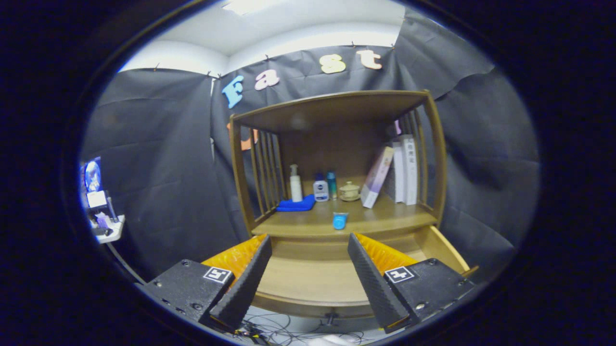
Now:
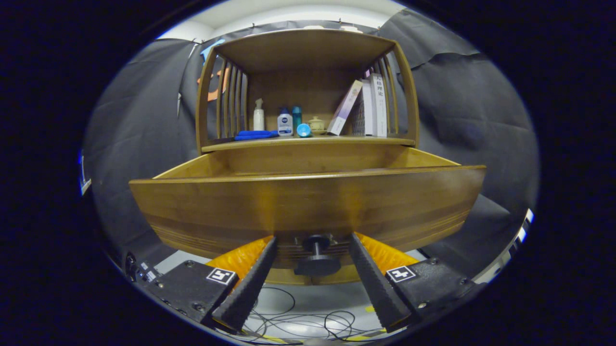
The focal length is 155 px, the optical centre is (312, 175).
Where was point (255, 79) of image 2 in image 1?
[286, 138]
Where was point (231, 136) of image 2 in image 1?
[272, 204]
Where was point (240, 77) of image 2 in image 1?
[270, 140]
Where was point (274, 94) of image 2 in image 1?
[307, 154]
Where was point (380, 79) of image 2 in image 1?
[412, 141]
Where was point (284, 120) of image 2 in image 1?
[319, 187]
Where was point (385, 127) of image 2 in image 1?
[415, 196]
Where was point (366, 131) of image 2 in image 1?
[398, 199]
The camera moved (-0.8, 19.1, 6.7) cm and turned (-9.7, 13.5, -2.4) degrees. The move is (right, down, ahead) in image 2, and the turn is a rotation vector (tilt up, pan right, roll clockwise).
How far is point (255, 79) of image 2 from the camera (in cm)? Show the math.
Match in image 1: (286, 138)
Lens distortion: too large to triangulate
Estimated depth: about 53.9 cm
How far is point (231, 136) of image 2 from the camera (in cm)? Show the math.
Match in image 1: (272, 204)
Lens distortion: too large to triangulate
Estimated depth: about 47.9 cm
